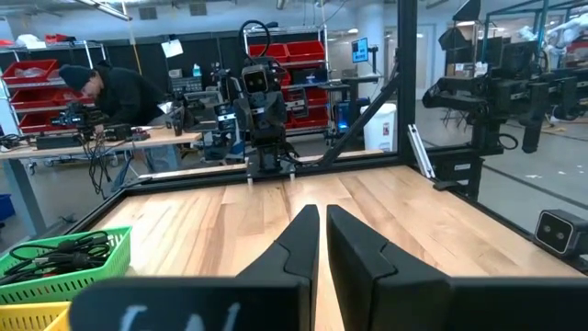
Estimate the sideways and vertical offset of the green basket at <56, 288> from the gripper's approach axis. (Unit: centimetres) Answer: left: 29.1 / down: 19.3
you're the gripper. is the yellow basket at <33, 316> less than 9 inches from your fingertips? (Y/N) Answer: N
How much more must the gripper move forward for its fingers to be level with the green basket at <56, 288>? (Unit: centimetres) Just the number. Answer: 17.7
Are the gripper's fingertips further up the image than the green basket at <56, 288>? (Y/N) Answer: Y
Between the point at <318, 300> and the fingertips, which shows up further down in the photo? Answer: the point at <318, 300>
